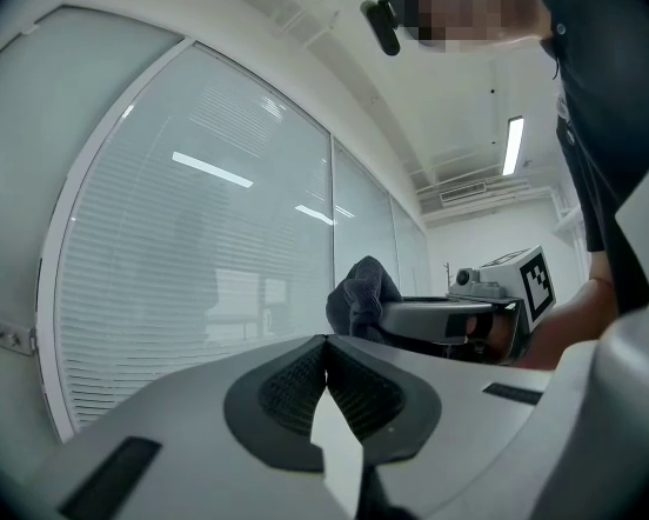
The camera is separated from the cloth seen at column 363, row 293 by 0.133 m.
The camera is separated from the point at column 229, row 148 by 0.590 m.
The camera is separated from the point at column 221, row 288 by 0.538 m.
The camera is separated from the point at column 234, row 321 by 0.555 m.
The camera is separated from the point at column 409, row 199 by 2.538 m.
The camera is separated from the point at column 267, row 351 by 0.084 m.
